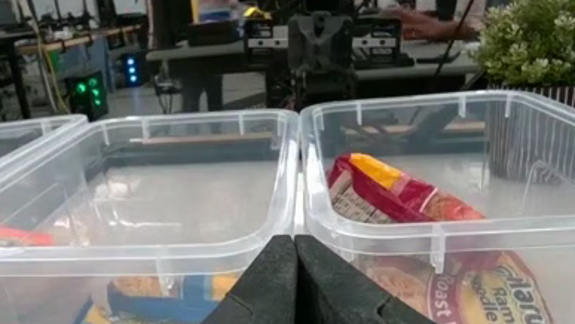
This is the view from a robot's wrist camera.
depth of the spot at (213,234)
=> About 17.6 inches
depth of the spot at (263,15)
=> About 22.9 inches
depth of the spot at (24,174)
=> About 12.0 inches
